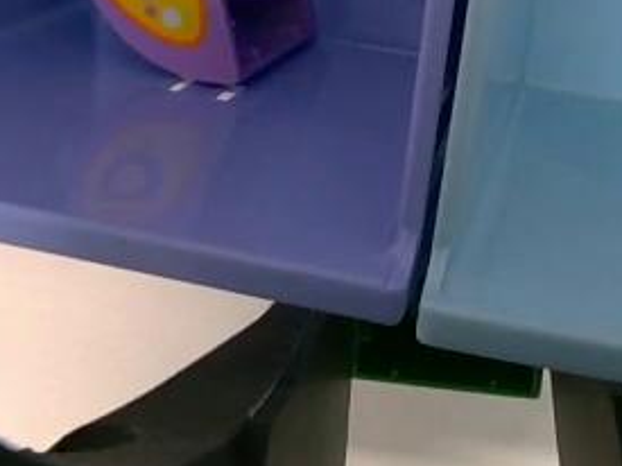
Could you estimate how far the surface at (x=64, y=89) is from the camera in centimeters?
about 13.0 centimeters
What is the distance between the camera and the surface at (x=351, y=238) in centimeters?
about 9.7 centimeters
Which has the lower depth value, the surface at (x=209, y=134) or the surface at (x=98, y=344)?
the surface at (x=209, y=134)
